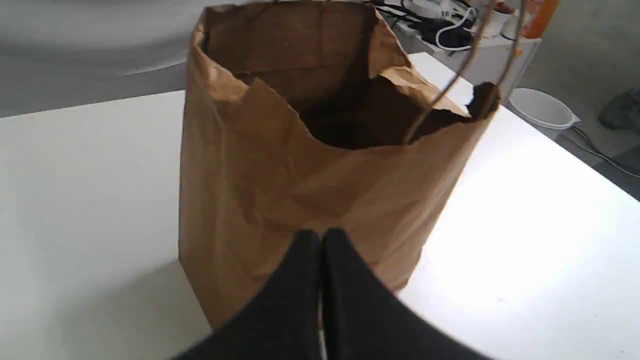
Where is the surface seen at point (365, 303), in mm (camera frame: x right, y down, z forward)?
(9, 26, 79)

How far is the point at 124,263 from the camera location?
1.530 feet

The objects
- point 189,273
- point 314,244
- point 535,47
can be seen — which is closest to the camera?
point 314,244

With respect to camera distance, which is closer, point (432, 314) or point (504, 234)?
point (432, 314)

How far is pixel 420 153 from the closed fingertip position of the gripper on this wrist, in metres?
0.158

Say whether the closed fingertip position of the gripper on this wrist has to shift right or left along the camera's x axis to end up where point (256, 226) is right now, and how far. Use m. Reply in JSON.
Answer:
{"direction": "left", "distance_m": 0.041}

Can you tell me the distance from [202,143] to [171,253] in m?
0.199

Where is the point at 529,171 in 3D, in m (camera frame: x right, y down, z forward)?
(0.346, 0.029, 0.729)

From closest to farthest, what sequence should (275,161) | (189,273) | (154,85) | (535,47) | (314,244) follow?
(314,244) < (275,161) < (189,273) < (154,85) < (535,47)

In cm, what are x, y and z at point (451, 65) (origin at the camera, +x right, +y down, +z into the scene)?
(44.3, -28.6, 146.6)

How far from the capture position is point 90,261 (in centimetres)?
46.2

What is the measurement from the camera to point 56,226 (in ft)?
1.595

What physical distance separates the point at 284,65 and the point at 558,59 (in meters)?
3.329

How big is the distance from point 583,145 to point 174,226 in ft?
8.524

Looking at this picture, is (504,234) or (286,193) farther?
(504,234)

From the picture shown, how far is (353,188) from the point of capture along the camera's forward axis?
0.871 ft

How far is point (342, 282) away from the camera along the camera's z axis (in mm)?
87

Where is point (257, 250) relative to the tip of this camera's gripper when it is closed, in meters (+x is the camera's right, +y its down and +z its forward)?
(-0.041, 0.037, 0.189)

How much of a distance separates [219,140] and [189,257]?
0.181 meters

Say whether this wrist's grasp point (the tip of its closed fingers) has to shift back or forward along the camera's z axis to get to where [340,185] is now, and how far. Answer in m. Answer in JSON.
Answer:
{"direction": "forward", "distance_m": 0.141}

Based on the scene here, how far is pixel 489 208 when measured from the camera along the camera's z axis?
2.103ft

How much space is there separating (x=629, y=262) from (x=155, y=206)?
620 mm

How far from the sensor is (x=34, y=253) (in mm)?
457

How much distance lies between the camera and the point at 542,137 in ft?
2.687

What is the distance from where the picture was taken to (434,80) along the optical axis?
3.042ft

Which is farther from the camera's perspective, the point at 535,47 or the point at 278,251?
the point at 535,47

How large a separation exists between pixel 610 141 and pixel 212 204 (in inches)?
113.17
